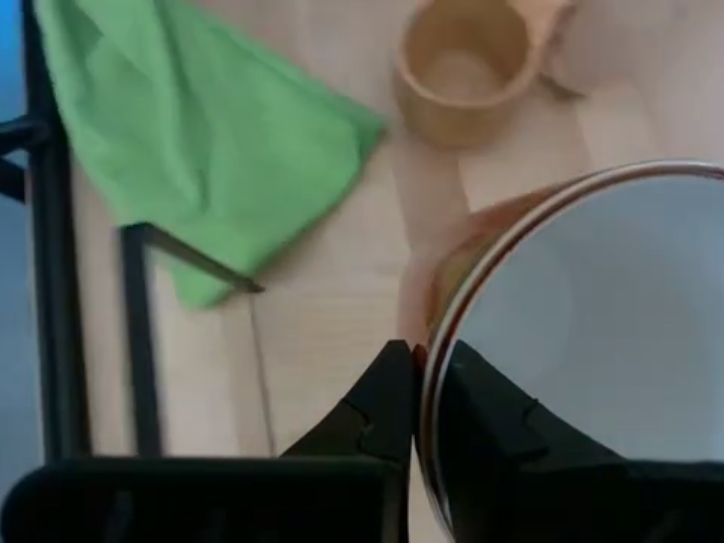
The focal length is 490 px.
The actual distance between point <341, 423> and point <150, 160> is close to 33.5 cm.
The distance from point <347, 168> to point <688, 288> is 26.4 cm.
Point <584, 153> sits 34.2 cm from the camera.
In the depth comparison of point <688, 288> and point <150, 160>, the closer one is point <688, 288>.
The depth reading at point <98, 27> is 37.3 cm.
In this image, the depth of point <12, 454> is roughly 122.7 cm.
